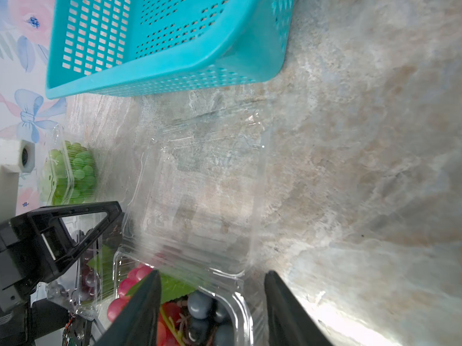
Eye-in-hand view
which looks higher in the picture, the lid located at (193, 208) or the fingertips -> The lid located at (193, 208)
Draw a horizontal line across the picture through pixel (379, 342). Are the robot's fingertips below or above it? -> Above
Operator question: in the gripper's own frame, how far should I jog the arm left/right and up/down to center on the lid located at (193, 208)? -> Left 3.3 centimetres; down 6.3 centimetres
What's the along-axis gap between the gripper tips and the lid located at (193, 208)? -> 13.6 centimetres
